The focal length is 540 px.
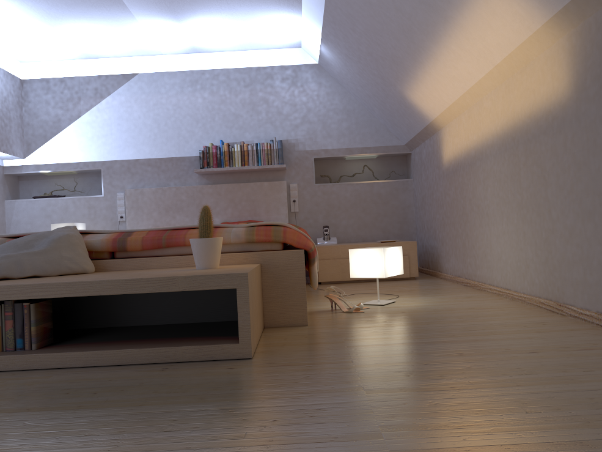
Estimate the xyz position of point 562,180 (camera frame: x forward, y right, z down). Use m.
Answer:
(2.47, 1.19, -0.21)

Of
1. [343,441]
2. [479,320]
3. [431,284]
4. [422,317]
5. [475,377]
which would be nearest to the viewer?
[343,441]

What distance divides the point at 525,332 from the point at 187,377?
1.31m

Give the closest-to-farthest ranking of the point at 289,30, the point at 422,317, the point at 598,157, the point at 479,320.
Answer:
the point at 598,157 → the point at 479,320 → the point at 422,317 → the point at 289,30

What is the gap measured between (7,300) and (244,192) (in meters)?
3.58

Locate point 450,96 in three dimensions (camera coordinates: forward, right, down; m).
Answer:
(3.80, 1.05, -0.90)

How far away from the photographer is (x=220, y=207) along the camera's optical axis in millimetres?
5499

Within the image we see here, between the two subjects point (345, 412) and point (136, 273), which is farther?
point (136, 273)

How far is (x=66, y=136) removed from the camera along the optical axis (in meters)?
5.61

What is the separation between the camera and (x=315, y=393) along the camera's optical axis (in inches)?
57.5

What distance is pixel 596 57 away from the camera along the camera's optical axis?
2.14 metres

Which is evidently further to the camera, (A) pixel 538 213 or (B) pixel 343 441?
(A) pixel 538 213

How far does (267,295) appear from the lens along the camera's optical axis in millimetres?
2562

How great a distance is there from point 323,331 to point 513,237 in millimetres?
1350

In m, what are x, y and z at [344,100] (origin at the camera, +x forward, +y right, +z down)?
(5.63, 0.45, -1.31)

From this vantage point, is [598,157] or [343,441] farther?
[598,157]

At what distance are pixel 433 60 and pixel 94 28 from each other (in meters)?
3.09

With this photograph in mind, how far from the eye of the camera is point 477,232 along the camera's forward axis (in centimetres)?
369

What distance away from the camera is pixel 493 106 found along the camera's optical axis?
10.7 feet

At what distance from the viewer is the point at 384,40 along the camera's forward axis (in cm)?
387

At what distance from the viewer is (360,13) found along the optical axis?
3.82 metres

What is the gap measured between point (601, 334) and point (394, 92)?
3001mm

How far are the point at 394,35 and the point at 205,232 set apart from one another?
7.14ft
